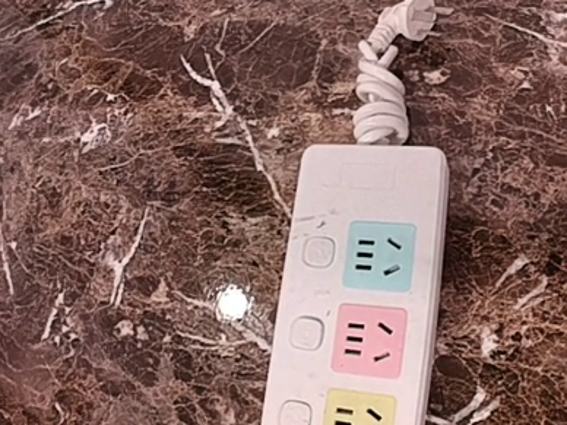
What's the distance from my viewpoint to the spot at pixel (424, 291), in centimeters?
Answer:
Along the camera's viewing axis, the spot at pixel (424, 291) is 22.8 cm out.
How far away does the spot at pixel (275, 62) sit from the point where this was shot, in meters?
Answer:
The camera sees the spot at pixel (275, 62) at a depth of 0.341 m.
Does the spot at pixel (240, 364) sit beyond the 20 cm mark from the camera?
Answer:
yes
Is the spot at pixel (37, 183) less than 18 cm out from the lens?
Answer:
no
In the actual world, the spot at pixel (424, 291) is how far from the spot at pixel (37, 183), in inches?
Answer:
A straight line from the spot at pixel (424, 291) to the spot at pixel (37, 183) would be 12.7 in long.
